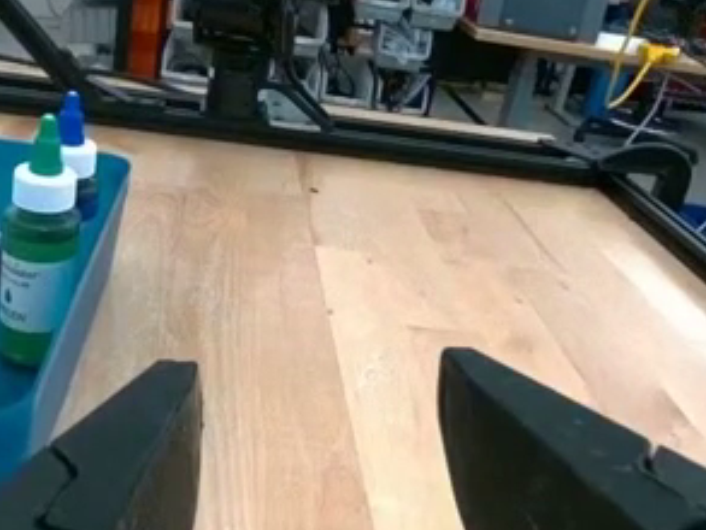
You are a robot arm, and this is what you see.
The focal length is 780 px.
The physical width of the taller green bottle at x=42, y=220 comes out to 1.3 inches.
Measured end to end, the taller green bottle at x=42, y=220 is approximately 4.6 inches.
